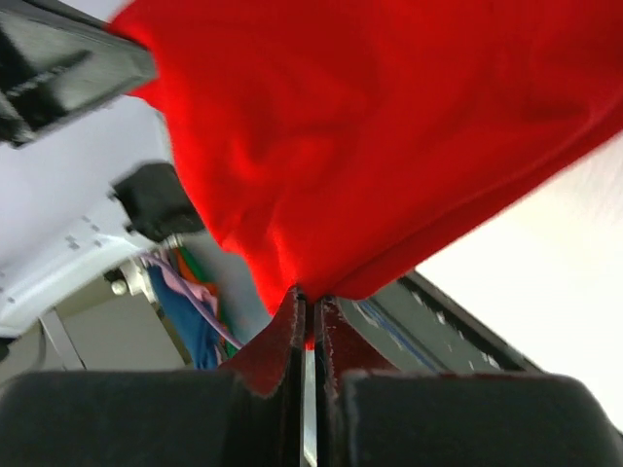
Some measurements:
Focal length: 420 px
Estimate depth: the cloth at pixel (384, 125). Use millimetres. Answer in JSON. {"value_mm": 179}
